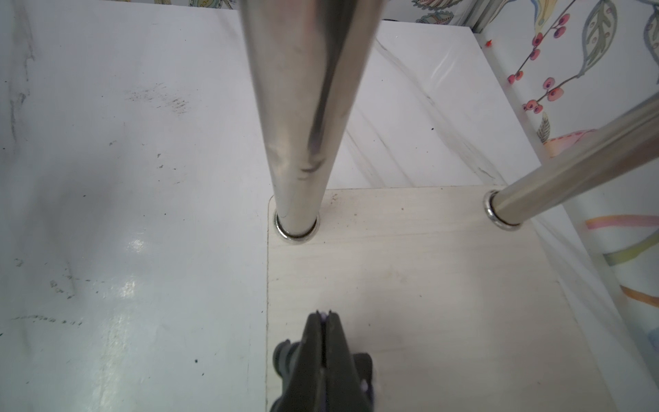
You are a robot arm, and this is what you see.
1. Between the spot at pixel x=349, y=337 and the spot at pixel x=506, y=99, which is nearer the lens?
the spot at pixel x=349, y=337
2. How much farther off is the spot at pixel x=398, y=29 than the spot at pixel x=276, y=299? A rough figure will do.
233 mm
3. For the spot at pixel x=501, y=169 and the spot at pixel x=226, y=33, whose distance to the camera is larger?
the spot at pixel x=226, y=33
